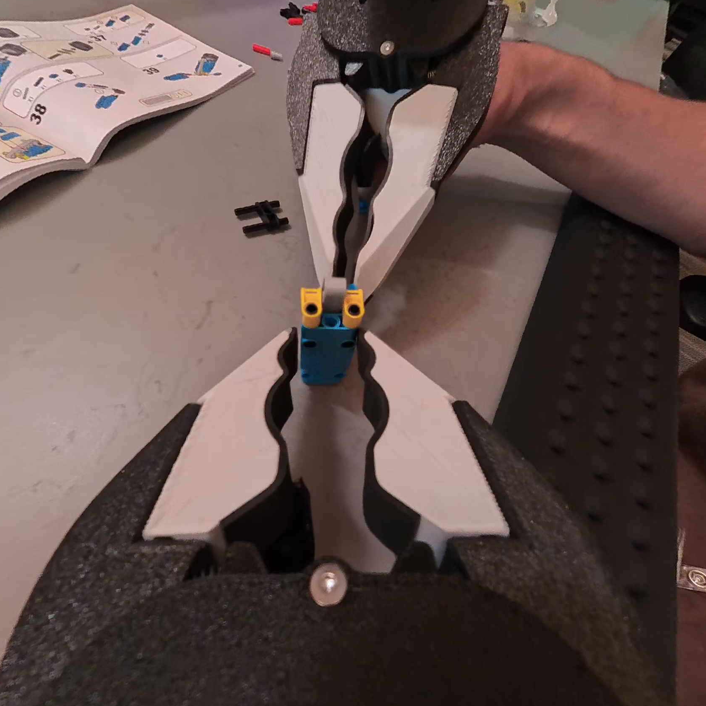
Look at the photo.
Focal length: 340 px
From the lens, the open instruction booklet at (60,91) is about 213 mm away.
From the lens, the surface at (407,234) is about 157 mm away.
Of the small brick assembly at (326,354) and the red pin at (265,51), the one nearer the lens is the small brick assembly.
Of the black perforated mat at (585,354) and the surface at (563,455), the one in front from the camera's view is the surface at (563,455).
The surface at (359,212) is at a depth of 253 mm.
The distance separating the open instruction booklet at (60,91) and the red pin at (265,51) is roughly 194 mm.
